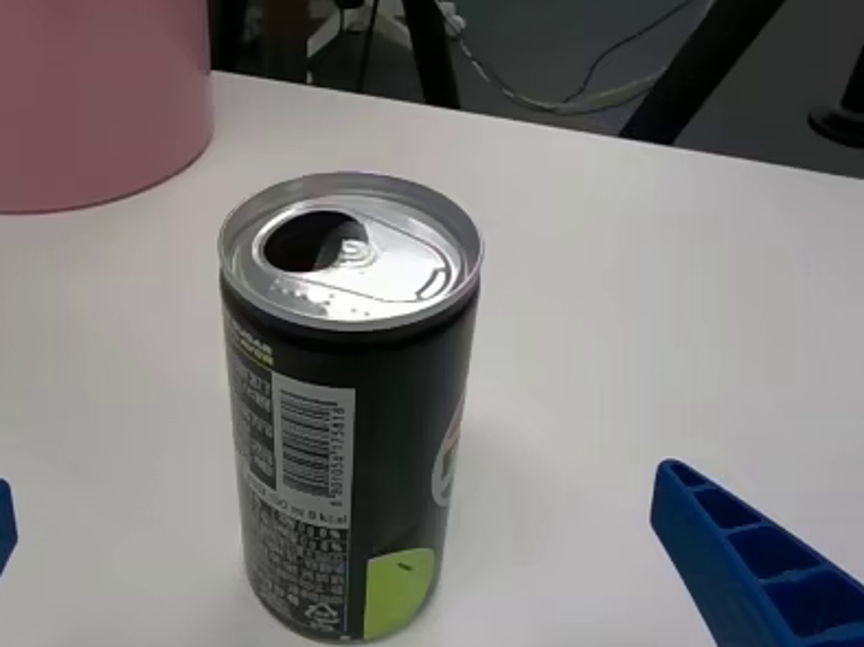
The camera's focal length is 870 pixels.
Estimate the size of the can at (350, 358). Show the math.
Actual span ≈ 11.2 cm
Edges: (350, 174), (350, 641)
Span in pixels = 641 - 174 = 467 px
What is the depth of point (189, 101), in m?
0.387
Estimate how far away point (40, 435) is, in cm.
26.4
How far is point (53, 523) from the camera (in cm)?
23.7
